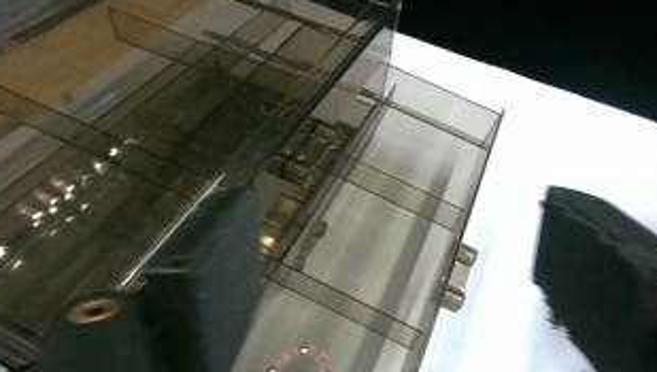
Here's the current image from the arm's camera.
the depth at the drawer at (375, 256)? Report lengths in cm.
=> Maybe 25.8 centimeters.
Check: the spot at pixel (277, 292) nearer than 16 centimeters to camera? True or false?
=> False.
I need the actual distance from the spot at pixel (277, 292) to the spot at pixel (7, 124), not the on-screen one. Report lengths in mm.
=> The distance is about 144 millimeters.
